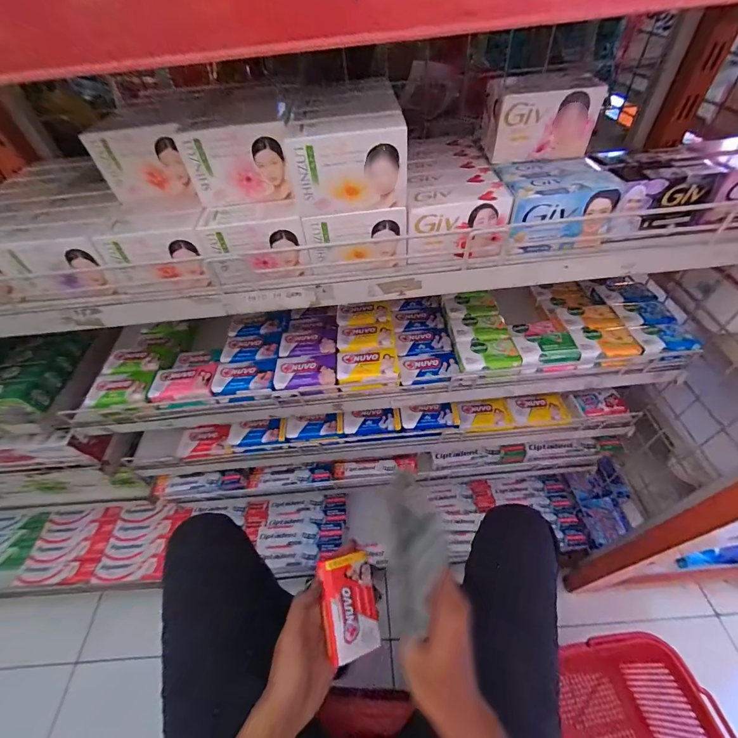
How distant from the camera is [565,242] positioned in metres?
0.342

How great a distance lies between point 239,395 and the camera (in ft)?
1.547

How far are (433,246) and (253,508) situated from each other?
83.5 centimetres

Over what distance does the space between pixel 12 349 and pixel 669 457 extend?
1.042m

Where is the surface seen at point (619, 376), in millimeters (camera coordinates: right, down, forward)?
(350, 10, 491)

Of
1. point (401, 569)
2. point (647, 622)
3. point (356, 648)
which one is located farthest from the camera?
point (647, 622)

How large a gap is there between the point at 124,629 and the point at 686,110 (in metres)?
1.515

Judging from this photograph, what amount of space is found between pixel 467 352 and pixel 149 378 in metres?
0.437

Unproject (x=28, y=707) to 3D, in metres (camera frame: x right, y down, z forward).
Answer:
(-0.781, 0.777, 0.808)

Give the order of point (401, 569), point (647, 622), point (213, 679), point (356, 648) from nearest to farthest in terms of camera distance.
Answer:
point (401, 569)
point (356, 648)
point (213, 679)
point (647, 622)

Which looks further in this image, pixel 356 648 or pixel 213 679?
pixel 213 679

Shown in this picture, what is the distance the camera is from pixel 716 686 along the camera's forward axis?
30.82 inches

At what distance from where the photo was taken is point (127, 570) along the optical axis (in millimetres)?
837

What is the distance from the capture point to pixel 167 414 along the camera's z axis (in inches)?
19.64

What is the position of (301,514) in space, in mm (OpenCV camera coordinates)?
(-174, 374, 906)

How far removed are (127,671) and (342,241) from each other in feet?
3.875

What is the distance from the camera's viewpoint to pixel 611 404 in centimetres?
60.6

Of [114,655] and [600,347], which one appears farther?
[114,655]

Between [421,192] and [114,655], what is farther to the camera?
[114,655]

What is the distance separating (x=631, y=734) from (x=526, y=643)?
56.0 cm

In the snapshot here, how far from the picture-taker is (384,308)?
0.545 meters

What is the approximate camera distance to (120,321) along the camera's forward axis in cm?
36.4

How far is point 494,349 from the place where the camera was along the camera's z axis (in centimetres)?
48.1
